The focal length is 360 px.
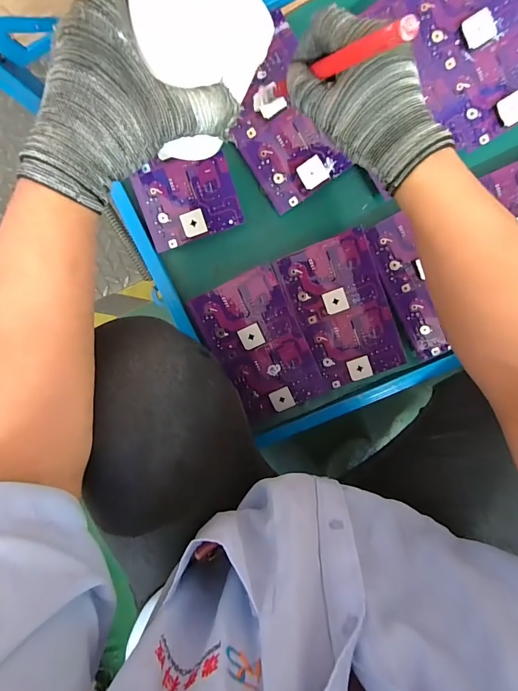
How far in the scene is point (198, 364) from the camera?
1.046ft

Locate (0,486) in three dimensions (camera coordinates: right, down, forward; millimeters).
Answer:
(-155, 85, 218)

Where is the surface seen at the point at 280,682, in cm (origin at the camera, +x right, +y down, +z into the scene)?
(1.1, 17.1, 18.4)

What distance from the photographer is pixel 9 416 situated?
21.4 centimetres

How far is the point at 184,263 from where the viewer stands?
516 mm

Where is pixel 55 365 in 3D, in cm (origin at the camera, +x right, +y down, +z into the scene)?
(-13.0, 1.3, 23.1)

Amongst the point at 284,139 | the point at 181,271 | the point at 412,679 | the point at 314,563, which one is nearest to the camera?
the point at 412,679

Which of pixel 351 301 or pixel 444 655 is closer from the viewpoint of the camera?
pixel 444 655

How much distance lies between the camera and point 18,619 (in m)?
0.18

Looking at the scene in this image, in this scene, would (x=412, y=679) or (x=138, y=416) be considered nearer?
(x=412, y=679)

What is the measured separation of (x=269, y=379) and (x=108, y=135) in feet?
1.18

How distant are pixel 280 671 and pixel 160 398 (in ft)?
0.59

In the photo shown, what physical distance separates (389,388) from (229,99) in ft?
1.39

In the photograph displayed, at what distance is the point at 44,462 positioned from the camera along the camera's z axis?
23.7 cm

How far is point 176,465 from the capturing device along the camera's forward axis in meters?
0.30

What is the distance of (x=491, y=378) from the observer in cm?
29.2

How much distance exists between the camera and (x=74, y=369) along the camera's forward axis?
9.62 inches

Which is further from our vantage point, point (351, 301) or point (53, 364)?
point (351, 301)

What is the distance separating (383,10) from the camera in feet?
1.42

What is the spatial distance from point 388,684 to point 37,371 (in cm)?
26.7

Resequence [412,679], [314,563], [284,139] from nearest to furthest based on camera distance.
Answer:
[412,679] < [314,563] < [284,139]

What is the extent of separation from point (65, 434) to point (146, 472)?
7.5 cm

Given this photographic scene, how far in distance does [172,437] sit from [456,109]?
20.10 inches
